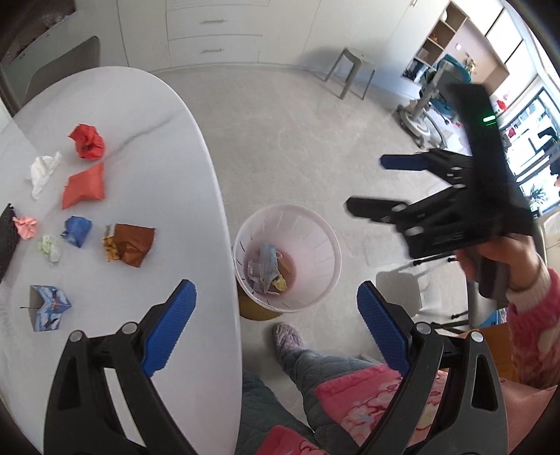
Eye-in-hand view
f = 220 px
Q: checking depth order, the white oval bench near (147, 168) or the brown wrapper near (131, 246) nearer the camera?
A: the brown wrapper
Q: checking depth order, point (321, 297) or the pale slotted wastebasket near (308, 224) nearer the camera?
A: point (321, 297)
Q: checking depth order, point (327, 128) or point (129, 303) nearer the camera?
A: point (129, 303)
Q: checking depth order, point (194, 260) or point (303, 79) nearer the camera?
A: point (194, 260)
Q: checking depth order, point (181, 251) or point (412, 71) nearer the camera?
A: point (181, 251)
